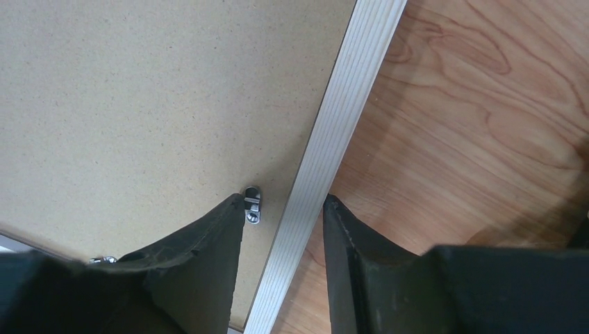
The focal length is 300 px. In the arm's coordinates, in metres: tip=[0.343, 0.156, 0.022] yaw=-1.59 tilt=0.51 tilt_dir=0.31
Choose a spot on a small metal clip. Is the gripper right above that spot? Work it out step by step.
Small metal clip: at (252, 194)
Spot straight below the gripper: (280, 198)
Error right in the image ≈ -0.015 m
Error up in the image ≈ 0.001 m
Image right, in the arm's axes = (cos(yaw), sin(yaw)) = (cos(-1.59), sin(-1.59)) = (-0.019, -1.000)
Image up, in the arm's axes = (-sin(yaw), cos(yaw)) = (1.000, -0.019)
Move = error right × image right + error up × image up = -0.015 × (-0.019, -1.000) + 0.001 × (1.000, -0.019) = (0.001, 0.015) m
Target = tip + move = (0.343, 0.156) + (0.001, 0.015) = (0.344, 0.171) m
Length of the move = √(0.001² + 0.015²) = 0.015 m
Lined up (within 0.02 m)? 0.015 < 0.02, so yes
